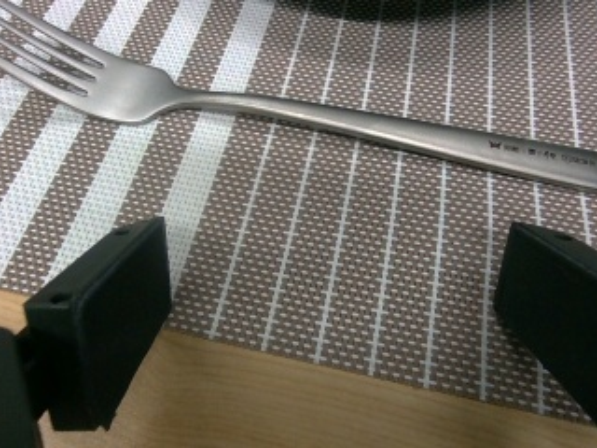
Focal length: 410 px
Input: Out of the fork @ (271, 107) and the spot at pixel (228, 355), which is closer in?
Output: The spot at pixel (228, 355) is in front.
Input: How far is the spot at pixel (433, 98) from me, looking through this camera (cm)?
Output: The camera is 12.7cm from the spot at pixel (433, 98).
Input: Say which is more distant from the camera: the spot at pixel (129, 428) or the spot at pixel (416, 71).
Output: I'd go with the spot at pixel (416, 71).
